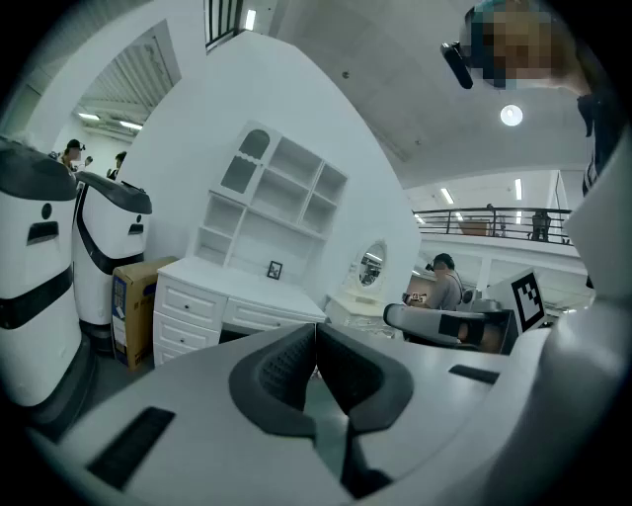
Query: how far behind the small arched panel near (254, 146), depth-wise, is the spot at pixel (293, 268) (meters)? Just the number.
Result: 0.52
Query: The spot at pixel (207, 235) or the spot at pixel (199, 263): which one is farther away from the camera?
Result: spot at pixel (207, 235)
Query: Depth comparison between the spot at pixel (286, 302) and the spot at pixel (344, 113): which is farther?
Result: spot at pixel (344, 113)
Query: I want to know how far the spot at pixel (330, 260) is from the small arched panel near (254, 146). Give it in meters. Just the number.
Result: 1.32
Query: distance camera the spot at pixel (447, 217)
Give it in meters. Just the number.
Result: 3.77
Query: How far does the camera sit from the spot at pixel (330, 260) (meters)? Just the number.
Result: 1.67
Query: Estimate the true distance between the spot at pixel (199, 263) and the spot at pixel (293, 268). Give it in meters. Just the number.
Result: 0.85
